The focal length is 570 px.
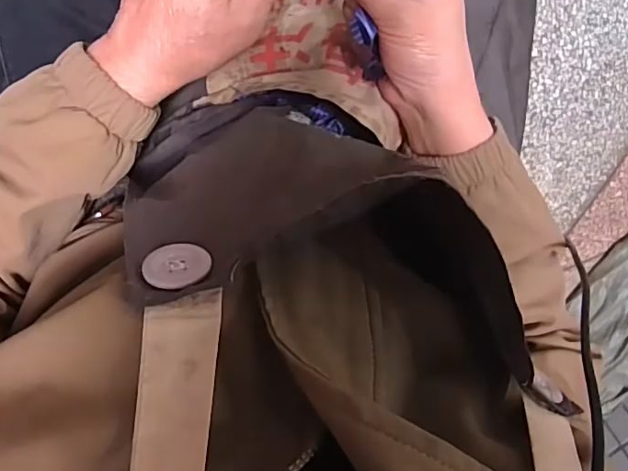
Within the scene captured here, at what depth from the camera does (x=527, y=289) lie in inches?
13.85

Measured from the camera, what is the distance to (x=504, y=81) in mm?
449

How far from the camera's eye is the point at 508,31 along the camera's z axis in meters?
0.444

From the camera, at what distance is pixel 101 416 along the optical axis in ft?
0.535

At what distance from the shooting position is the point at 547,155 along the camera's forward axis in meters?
1.012

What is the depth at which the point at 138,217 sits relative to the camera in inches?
8.82

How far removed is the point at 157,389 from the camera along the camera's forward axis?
16.7cm

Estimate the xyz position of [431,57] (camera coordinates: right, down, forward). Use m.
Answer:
(0.065, -0.095, 0.291)

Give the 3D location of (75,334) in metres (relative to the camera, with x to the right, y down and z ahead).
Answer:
(-0.081, 0.035, 0.180)

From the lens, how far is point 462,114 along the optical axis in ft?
1.011

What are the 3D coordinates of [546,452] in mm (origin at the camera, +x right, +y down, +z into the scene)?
(88, 82, 188)

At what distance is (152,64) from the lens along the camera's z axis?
27.3 cm
